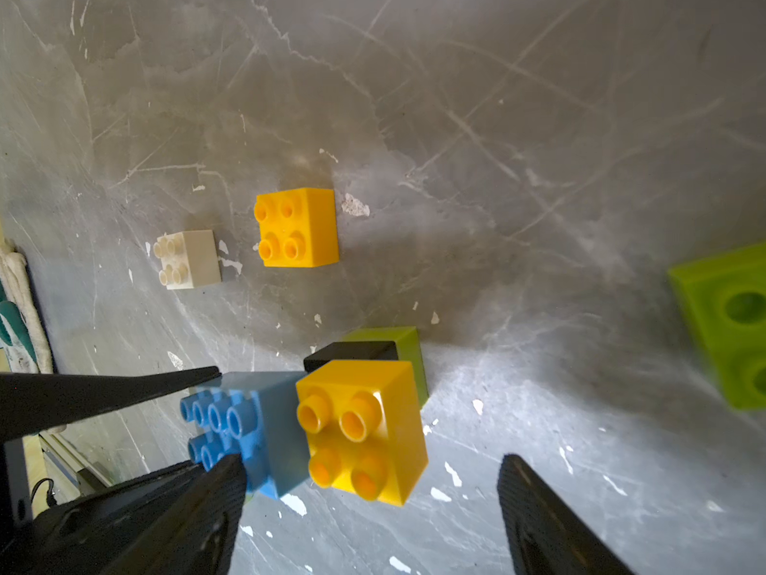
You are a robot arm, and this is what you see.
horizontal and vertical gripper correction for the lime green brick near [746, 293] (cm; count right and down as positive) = [8.7, -5.3]
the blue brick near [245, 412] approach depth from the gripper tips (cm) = 1.0
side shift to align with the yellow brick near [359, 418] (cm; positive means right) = -0.2
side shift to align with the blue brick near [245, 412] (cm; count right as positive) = -3.7
